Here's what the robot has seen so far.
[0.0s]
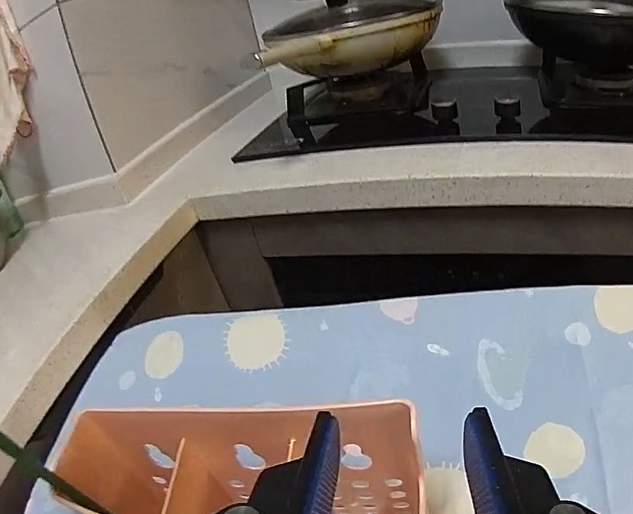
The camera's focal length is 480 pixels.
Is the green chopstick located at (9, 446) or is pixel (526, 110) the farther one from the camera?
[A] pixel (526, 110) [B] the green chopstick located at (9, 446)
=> A
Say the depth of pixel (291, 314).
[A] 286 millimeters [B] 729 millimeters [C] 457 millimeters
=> C
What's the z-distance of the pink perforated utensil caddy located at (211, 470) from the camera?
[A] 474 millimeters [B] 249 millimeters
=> B
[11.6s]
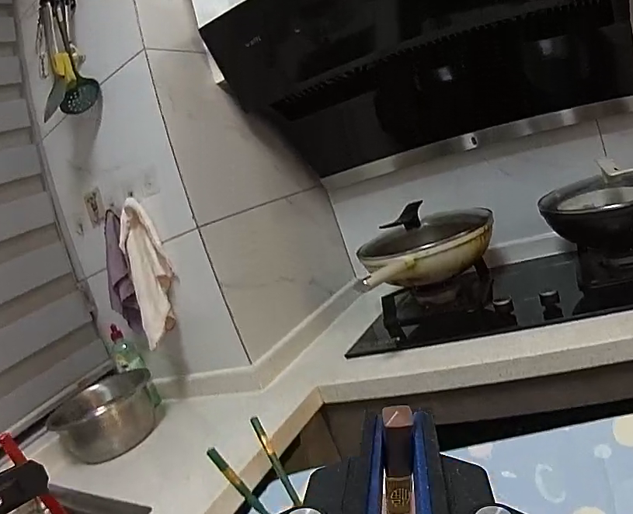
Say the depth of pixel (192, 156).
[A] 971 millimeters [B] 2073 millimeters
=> A
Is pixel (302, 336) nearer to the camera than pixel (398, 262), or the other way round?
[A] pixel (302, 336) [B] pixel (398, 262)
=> B
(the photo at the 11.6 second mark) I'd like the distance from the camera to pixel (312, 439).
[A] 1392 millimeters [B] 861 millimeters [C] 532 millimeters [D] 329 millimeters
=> B
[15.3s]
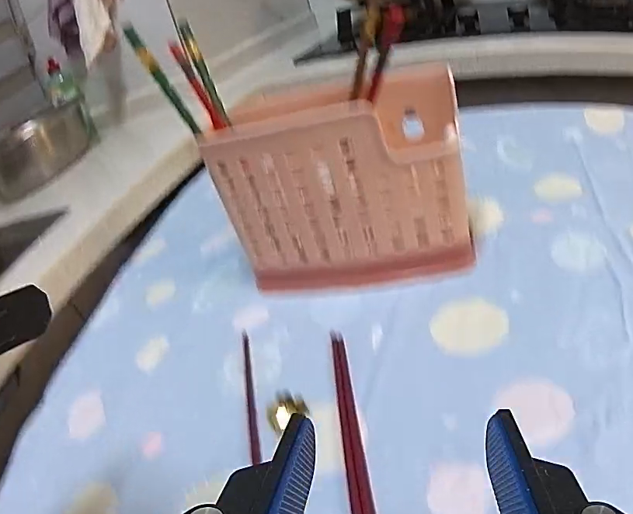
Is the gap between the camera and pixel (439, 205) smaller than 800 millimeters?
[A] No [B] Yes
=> B
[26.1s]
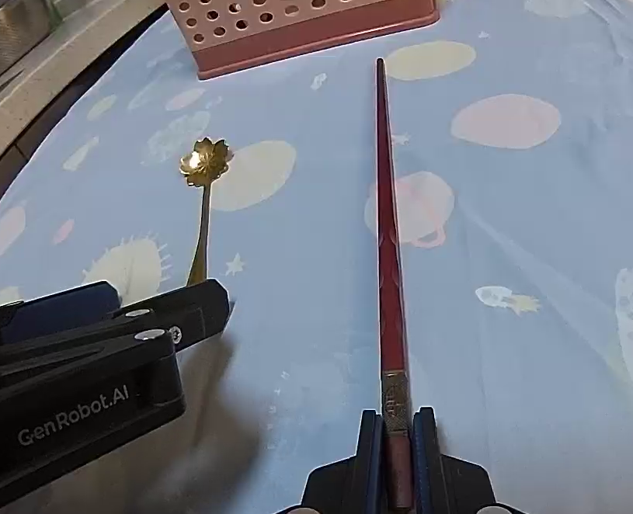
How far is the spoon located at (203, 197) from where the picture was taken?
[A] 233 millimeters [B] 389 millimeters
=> A
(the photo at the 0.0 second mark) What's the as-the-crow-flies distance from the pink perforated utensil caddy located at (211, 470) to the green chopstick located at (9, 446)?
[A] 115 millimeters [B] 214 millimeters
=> A
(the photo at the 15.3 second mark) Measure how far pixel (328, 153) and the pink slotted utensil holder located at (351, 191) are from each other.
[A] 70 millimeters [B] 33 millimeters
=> B
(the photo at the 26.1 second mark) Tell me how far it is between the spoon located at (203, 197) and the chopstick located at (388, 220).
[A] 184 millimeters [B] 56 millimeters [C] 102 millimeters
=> C
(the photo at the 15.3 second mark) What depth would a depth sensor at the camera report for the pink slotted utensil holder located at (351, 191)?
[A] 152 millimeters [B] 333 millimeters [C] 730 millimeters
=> B
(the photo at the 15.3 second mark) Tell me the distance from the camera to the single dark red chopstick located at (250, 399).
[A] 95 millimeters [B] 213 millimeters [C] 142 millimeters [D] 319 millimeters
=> D
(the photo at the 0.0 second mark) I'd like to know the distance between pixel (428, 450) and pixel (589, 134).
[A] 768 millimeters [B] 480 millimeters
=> B
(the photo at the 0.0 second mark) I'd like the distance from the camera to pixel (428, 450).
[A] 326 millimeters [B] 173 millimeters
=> A
